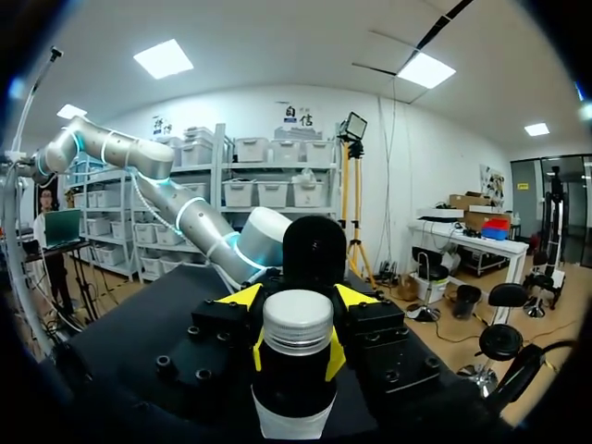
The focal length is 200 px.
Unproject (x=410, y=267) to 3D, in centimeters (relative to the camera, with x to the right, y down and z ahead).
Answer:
(153.5, 65.9, 237.8)

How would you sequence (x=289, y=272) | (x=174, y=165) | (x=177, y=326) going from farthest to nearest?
(x=174, y=165)
(x=177, y=326)
(x=289, y=272)

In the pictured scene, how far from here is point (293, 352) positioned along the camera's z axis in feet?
0.274

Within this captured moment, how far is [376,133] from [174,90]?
9.415 feet

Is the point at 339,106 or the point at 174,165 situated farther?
the point at 339,106

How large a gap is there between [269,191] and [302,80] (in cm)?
159.6

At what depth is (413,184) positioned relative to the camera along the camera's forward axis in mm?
2329

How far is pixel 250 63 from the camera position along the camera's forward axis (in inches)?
63.98

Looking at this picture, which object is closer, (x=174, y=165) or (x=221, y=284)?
(x=221, y=284)

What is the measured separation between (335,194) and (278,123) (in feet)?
3.799

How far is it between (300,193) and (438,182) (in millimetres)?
2175

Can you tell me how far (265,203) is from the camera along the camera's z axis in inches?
68.47

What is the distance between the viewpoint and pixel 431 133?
2.289 metres

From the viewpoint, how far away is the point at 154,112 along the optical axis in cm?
199.1

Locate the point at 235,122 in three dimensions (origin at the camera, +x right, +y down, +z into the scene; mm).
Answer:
(-828, -1242, 2146)

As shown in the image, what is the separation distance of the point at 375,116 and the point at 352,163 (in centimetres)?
83.4

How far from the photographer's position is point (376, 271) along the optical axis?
2410 millimetres

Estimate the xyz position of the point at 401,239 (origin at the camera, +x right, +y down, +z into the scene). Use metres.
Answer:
(1.371, 0.248, 2.392)

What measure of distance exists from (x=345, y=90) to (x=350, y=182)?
1.335 metres

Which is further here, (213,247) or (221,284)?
(221,284)

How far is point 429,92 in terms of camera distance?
1.805m

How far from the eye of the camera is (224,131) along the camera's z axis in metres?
1.644

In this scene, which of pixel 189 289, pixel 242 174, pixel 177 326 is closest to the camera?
pixel 177 326
